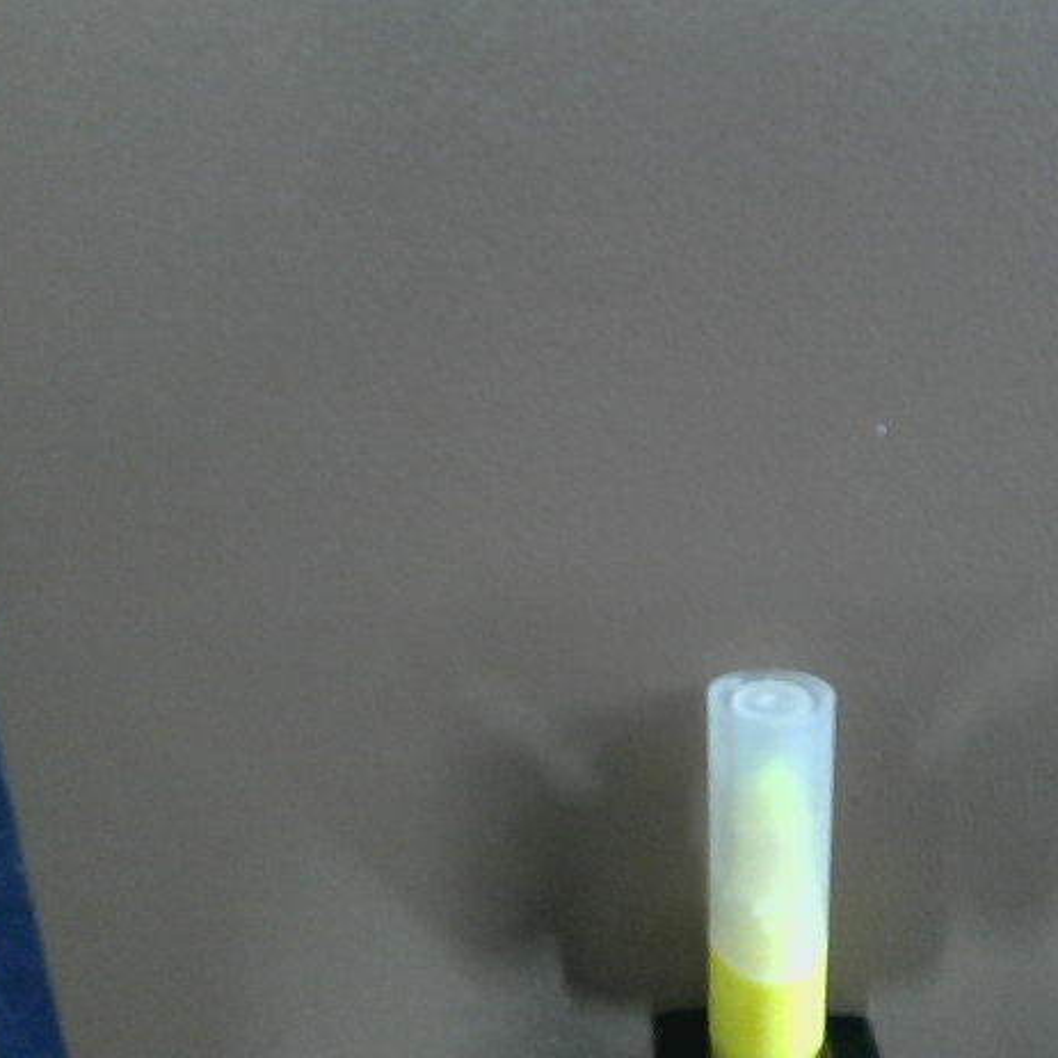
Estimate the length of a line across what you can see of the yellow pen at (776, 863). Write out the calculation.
Actual size ~ 1.5 cm
Opposite edges: (709, 863), (828, 863)
Apparent size = 828 - 709 = 119 px
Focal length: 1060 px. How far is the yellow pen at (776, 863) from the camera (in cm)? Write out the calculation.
Depth = focal length * actual size / apparent size = 1060 * 1.5 / 119 = 13.4 cm
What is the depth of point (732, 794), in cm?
13.1
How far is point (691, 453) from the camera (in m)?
0.131
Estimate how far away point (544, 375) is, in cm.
12.8
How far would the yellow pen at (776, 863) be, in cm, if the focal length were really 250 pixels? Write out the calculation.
Depth = focal length * actual size / apparent size = 250 * 1.5 / 119 = 3.2 cm
